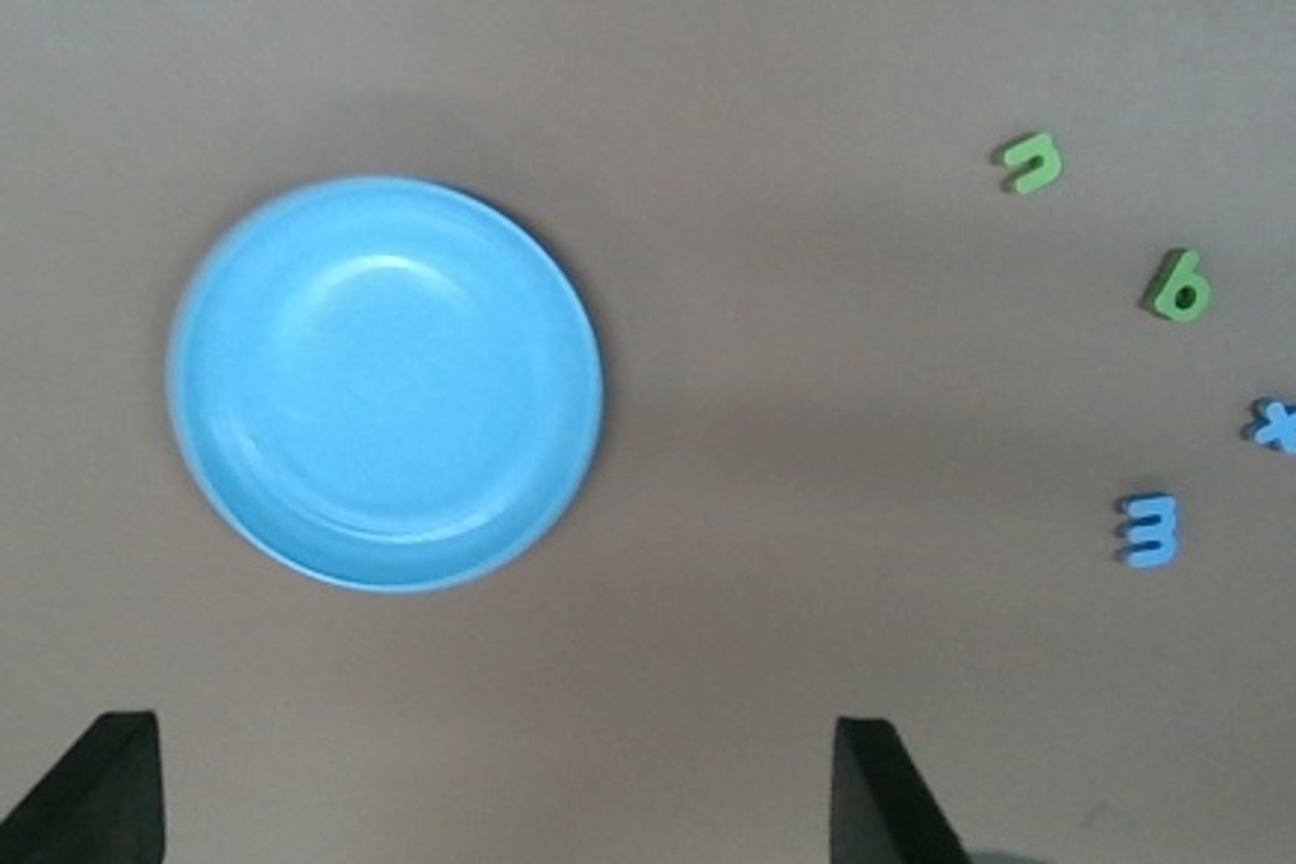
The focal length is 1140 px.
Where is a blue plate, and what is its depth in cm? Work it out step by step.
Position in the image: (386, 380)
Edge pixels: (168, 383), (600, 383)
Apparent size = 600 − 168 = 432 px
Real size ≈ 20.2 cm
Depth = focal length × real size / apparent size = 1140 × 20.2 / 432 = 53.3 cm
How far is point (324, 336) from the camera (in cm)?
54.8
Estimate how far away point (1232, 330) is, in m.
0.56
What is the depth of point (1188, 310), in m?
0.55
